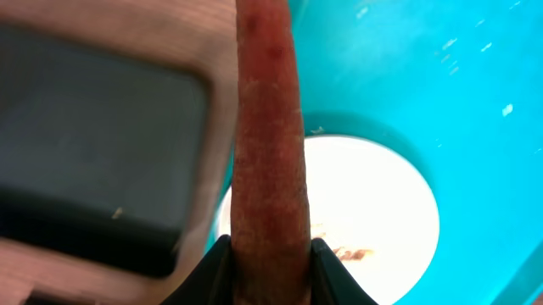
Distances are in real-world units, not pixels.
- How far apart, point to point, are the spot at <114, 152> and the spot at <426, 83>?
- 267 mm
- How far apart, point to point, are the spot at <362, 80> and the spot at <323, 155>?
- 65 mm
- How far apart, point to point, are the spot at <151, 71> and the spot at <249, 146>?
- 172 mm
